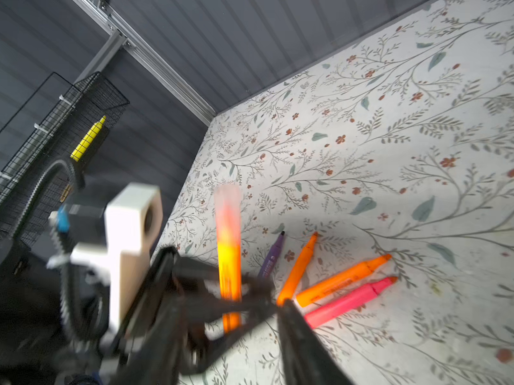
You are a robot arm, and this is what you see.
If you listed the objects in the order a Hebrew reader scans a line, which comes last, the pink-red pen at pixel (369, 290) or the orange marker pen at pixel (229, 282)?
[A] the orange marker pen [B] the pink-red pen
A
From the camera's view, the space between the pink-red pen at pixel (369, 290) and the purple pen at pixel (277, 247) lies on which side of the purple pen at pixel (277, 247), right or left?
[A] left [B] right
B
